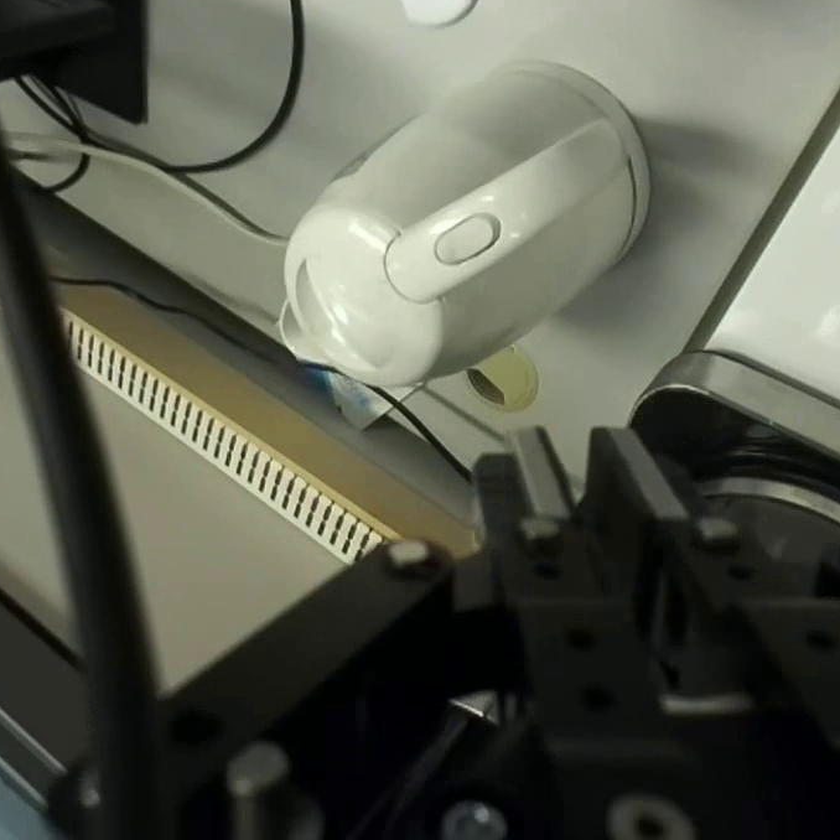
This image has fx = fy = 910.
Operator: Whats the length of the kettle
Measure in centimeters. Format: JSON
Robot: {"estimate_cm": 26}
Operator: Find the distance between the kettle and the camera. Measure in centimeters. Format: JSON
Robot: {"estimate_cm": 43}
Operator: Quick check: width of the kettle in centimeters? Format: JSON
Robot: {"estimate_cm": 13}
